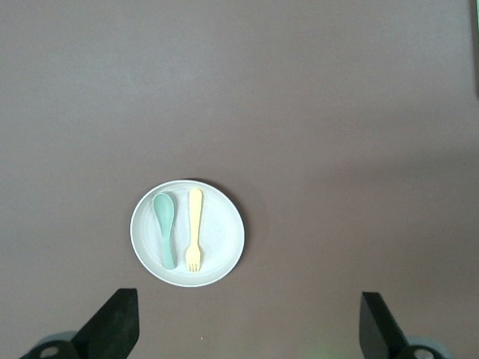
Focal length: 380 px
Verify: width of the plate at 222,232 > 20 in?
no
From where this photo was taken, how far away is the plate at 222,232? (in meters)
I'd estimate 0.674 m.
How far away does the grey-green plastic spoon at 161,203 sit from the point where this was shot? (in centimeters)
Its depth is about 66.0 cm.
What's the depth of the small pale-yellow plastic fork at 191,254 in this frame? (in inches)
Looks like 26.7 in.
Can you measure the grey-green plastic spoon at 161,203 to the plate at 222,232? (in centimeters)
Roughly 11.9 cm in a straight line.
